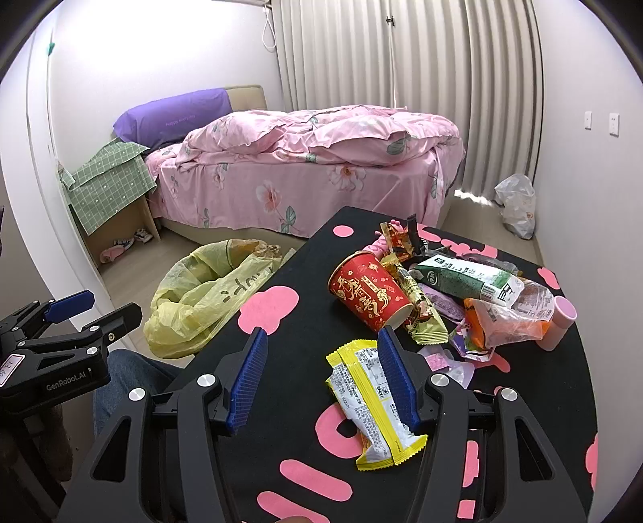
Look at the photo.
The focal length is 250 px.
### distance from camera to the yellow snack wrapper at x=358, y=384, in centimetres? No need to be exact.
Depth: 20 centimetres.

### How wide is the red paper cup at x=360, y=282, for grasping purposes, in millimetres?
Approximately 57 millimetres.

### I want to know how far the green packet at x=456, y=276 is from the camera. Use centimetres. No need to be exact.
Depth: 29 centimetres.

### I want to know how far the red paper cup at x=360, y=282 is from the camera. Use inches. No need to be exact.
That's 11 inches.

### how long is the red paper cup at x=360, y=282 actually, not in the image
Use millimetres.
About 96 millimetres, I think.

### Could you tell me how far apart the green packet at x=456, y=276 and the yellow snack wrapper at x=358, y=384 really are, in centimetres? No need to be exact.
Around 19 centimetres, point to point.

